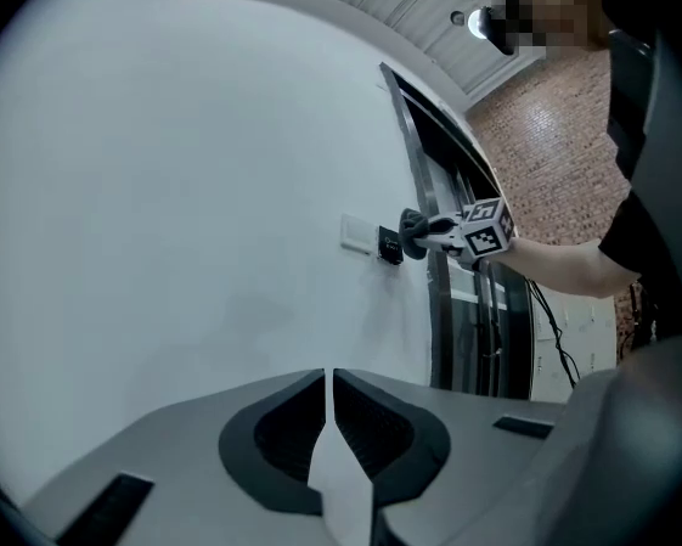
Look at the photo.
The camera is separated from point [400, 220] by 15.5 inches.
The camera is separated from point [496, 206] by 9.6 inches.
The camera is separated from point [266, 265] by 12.1 inches.
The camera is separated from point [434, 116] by 48.1 inches.
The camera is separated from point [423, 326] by 18.1 inches.
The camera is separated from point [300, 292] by 12.8 inches.
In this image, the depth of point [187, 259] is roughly 9.6 inches.
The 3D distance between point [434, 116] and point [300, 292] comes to 75.1 inches.
